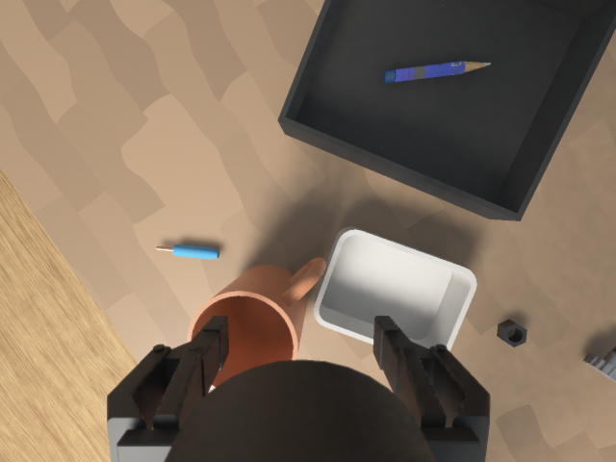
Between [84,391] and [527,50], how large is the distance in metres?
1.640

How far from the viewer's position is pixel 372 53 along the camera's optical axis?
24.7 centimetres

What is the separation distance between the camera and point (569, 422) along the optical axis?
0.266 metres

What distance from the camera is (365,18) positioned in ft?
0.806

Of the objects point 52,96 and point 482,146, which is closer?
point 482,146

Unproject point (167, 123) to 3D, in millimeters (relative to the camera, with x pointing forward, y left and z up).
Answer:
(266, 130, 99)

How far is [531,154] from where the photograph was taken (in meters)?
0.227

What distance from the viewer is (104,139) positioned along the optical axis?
0.270 m

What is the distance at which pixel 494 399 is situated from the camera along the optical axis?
0.880ft

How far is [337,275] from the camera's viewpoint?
0.868ft

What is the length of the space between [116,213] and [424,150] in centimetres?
29.2

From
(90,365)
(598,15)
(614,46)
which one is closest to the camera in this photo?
(598,15)

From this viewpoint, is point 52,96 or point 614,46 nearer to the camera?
point 614,46

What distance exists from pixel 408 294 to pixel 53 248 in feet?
4.556

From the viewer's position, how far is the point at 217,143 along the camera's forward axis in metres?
0.264

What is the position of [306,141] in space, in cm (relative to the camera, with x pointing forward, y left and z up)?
(25.3, 0.1, 7.9)

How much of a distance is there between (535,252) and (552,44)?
17.5 centimetres
